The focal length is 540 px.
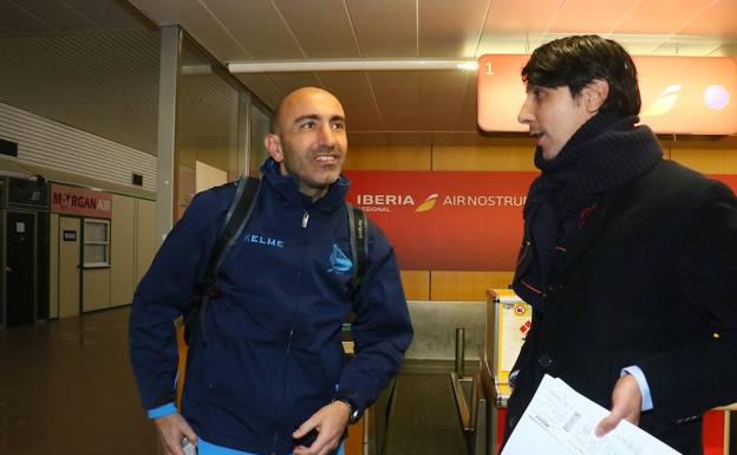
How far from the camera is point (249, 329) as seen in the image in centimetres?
139

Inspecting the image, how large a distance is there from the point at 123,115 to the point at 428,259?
5.35 meters

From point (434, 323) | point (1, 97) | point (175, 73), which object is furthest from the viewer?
point (1, 97)

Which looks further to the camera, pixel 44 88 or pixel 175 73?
pixel 44 88

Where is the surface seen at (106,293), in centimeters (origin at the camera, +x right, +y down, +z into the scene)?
(-555, 140, 1152)

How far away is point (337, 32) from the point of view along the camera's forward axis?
414cm

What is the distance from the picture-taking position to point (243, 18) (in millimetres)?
3934

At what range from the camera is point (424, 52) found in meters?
4.55

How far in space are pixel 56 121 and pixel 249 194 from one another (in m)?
10.1

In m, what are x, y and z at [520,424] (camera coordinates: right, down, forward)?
(0.30, 0.39, 1.07)

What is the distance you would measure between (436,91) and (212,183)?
2465 millimetres

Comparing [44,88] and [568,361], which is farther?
[44,88]

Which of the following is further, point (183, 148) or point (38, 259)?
point (38, 259)

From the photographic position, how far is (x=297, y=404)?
137 centimetres

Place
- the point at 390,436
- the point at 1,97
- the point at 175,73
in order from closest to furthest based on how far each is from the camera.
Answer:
the point at 175,73, the point at 390,436, the point at 1,97

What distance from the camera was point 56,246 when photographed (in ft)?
32.8

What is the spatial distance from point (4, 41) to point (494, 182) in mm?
5924

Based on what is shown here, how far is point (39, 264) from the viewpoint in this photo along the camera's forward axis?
9.60 m

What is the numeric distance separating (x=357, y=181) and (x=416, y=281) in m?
1.69

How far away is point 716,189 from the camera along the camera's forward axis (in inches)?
38.4

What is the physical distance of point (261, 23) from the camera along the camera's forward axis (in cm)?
401

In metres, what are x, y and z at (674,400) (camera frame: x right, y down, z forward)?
(0.54, 0.30, 0.95)

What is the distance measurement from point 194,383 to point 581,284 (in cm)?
100
